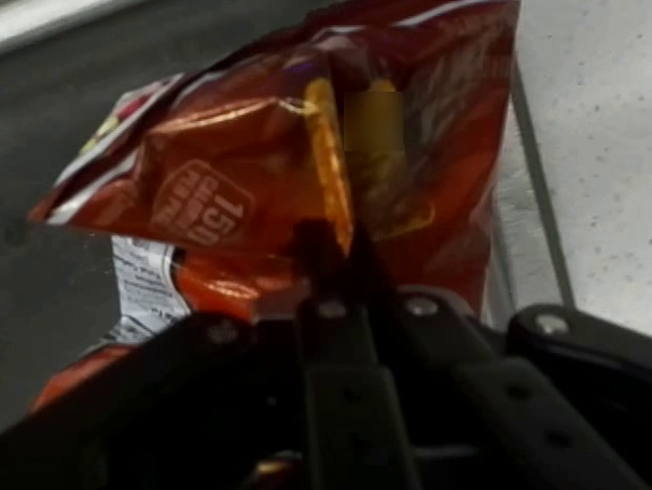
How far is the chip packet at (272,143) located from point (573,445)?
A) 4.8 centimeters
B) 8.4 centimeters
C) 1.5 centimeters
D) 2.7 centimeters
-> B) 8.4 centimeters
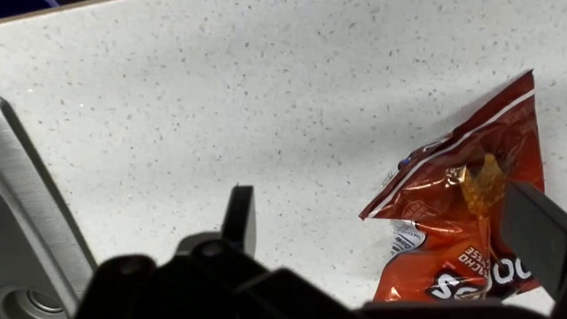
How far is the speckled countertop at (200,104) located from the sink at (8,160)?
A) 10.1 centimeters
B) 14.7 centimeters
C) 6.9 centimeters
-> B) 14.7 centimeters
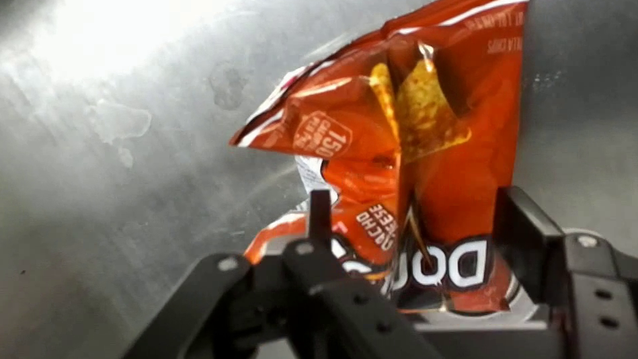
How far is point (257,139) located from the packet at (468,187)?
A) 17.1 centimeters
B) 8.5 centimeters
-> B) 8.5 centimeters
